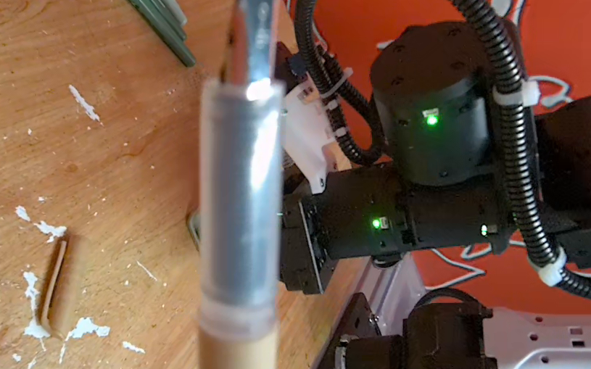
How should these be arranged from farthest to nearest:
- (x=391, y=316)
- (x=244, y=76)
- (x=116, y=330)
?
(x=391, y=316)
(x=116, y=330)
(x=244, y=76)

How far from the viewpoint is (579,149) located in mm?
292

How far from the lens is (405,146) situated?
0.268 meters

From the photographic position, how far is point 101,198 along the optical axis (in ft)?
1.037

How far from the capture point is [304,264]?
319 millimetres

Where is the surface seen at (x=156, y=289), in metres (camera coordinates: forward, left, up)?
(0.335, 0.100, -0.070)

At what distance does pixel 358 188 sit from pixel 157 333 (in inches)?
6.46

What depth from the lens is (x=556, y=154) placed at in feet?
0.981

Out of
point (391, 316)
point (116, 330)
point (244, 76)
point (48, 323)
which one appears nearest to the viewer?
point (244, 76)

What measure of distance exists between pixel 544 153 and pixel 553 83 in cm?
40.0

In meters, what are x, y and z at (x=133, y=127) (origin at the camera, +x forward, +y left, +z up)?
(0.359, 0.123, 0.040)

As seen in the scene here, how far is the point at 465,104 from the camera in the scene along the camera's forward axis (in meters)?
0.248

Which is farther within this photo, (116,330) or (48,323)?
(116,330)

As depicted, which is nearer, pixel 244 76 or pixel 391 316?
pixel 244 76

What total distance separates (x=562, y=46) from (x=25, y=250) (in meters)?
0.624

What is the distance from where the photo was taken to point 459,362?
0.436 m

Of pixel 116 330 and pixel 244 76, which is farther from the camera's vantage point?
pixel 116 330

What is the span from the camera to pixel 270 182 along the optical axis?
62 millimetres

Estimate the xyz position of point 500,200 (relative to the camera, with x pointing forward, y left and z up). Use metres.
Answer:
(0.290, -0.110, -0.010)

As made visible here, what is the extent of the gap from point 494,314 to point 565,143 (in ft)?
0.675

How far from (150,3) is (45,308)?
25.1cm

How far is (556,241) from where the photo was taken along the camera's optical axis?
0.278 metres

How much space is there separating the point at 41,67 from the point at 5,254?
12.1 centimetres
